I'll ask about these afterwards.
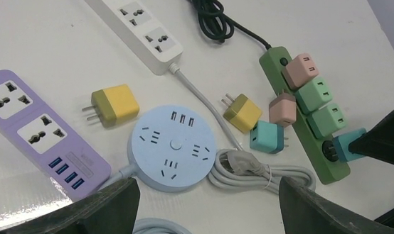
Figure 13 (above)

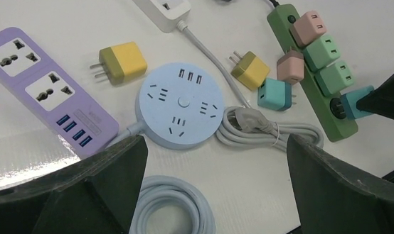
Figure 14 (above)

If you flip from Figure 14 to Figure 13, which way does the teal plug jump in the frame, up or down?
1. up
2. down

2.

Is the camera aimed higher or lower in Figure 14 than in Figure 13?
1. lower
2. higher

1.

